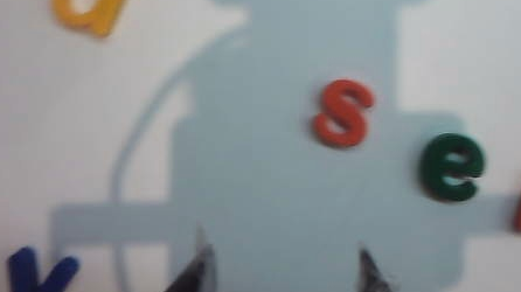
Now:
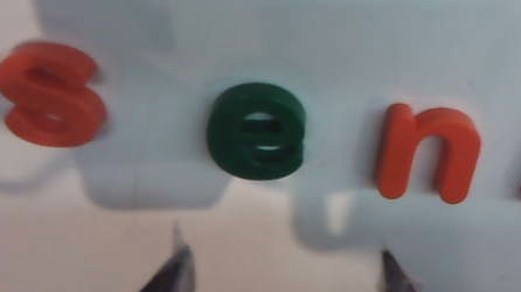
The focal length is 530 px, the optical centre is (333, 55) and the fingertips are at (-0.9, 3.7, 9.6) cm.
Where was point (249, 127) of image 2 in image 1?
[447, 164]
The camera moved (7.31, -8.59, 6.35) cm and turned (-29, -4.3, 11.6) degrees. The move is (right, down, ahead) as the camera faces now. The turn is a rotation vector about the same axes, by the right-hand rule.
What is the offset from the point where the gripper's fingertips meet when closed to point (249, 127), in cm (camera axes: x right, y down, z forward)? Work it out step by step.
Same point in image 1: (447, 164)
Lens distortion: small
Without the rotation = (447, 164) rotated by (29, 4.3, -11.6) degrees = (487, -142)
Shift in y = -142 - 127 = -269 px
Pixels from centre = -142 - 55 = -197 px
Depth = (focal length · move down - pixels from centre · move ahead) / shift = (530 · (-8.59) - (-197) · 6.35) / (-269) = (-4552.7 - (-1250.95)) / (-269) = -3301.75 / (-269) = 12.3 cm
Right of the camera = (x - centre x) · depth / focal length = (249 - 333) · 12.3 / 530 = -1.9 cm
Down from the camera = (y - centre y) · depth / focal length = (127 - 55) · 12.3 / 530 = 1.7 cm
From the fingertips = (right, down, depth) - fingertips = (-1.9, 1.7, 12.3) - (-0.9, 3.7, 9.6) = (-1.0, -2.0, 2.7) cm
Would closing now pinch that exact spot? no
